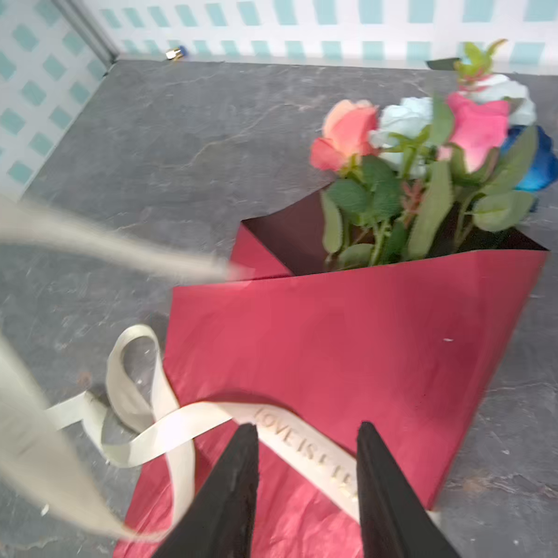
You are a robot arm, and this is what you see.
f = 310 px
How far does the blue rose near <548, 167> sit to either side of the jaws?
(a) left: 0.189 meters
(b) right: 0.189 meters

b

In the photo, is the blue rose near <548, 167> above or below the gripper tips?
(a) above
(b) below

a

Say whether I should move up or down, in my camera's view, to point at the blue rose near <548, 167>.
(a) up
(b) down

a

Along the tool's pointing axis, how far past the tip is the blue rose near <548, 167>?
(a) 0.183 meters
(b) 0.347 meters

a

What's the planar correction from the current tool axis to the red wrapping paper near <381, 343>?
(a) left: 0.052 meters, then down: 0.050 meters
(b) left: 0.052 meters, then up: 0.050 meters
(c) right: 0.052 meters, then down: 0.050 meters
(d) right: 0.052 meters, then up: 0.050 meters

c

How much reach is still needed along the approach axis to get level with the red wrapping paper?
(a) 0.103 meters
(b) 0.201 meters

a

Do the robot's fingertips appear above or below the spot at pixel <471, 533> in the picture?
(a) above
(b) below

a

